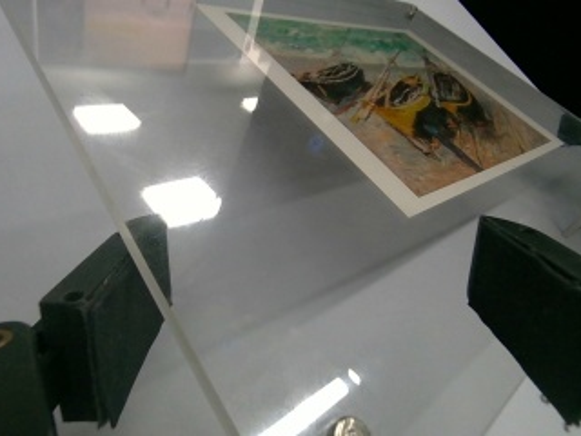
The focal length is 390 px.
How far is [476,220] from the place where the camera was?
9.79 inches

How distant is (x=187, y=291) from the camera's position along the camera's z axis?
0.425 feet

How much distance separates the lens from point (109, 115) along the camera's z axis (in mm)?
150

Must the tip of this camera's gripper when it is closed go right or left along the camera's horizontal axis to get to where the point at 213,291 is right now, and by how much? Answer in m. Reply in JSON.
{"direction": "left", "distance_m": 0.033}

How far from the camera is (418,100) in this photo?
0.192 meters

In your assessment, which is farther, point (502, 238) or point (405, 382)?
point (405, 382)

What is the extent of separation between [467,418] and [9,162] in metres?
0.194

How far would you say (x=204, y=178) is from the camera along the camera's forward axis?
0.157 meters

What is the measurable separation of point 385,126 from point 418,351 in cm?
9.5

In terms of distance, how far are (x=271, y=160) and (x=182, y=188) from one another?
4.9 cm

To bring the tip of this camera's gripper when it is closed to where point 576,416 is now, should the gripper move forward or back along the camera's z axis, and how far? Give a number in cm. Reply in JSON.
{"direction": "back", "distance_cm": 4.3}

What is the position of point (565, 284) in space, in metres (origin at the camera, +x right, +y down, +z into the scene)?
(0.049, 0.012, 0.071)

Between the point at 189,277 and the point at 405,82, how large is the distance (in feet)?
0.484

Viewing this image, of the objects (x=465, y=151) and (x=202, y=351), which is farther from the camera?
(x=465, y=151)

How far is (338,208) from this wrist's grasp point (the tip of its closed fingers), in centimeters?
7.9

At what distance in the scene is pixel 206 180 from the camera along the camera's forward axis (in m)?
0.157

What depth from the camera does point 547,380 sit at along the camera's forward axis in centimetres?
7.6

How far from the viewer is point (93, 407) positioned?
6.1 centimetres

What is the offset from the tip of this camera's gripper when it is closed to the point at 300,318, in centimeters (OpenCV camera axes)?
(-0.2, 3.1, 3.3)

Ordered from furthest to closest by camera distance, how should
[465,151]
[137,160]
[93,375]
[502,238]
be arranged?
1. [465,151]
2. [137,160]
3. [502,238]
4. [93,375]

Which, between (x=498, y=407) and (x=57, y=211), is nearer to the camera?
(x=57, y=211)

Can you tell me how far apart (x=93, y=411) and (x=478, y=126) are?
20.1 centimetres

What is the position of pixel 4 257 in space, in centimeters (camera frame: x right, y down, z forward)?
(-8.1, 1.1, 10.8)

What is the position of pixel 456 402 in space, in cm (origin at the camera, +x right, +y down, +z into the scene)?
(6.8, 7.6, 16.3)

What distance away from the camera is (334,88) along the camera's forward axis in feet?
0.552

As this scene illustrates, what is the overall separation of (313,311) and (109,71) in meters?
0.129

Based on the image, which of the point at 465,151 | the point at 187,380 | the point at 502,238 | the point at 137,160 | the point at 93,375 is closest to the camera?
the point at 93,375
